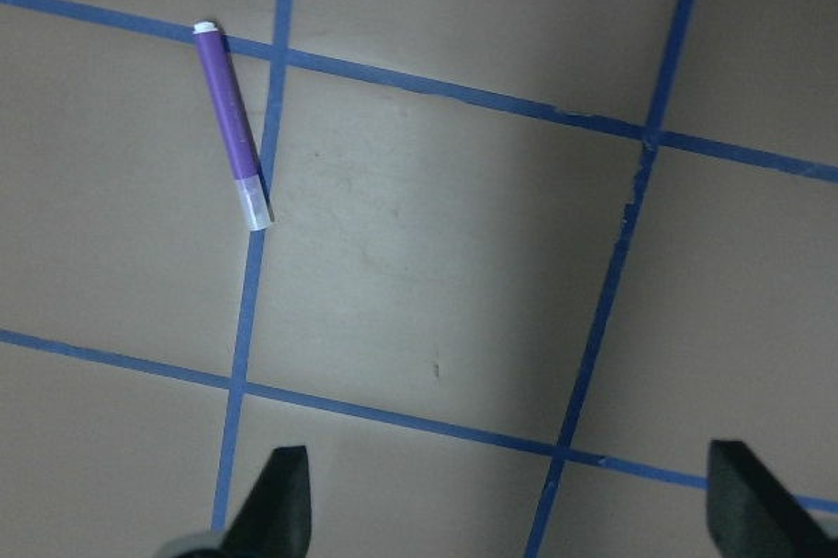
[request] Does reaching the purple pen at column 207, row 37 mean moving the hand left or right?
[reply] Left
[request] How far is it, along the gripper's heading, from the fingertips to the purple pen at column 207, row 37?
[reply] 25.8 cm
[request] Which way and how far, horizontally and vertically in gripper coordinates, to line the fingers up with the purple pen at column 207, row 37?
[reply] 16.6 cm to the left and 14.4 cm up
